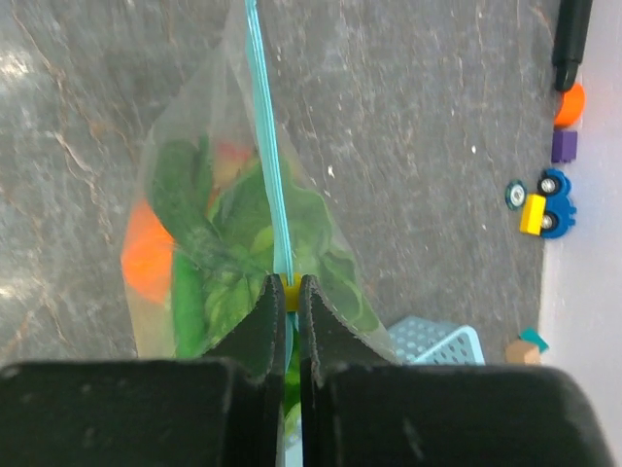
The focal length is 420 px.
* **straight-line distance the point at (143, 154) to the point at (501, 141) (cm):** 43.0
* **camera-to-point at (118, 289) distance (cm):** 34.3
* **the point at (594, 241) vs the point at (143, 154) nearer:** point at (143, 154)
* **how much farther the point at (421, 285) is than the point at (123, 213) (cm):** 15.6
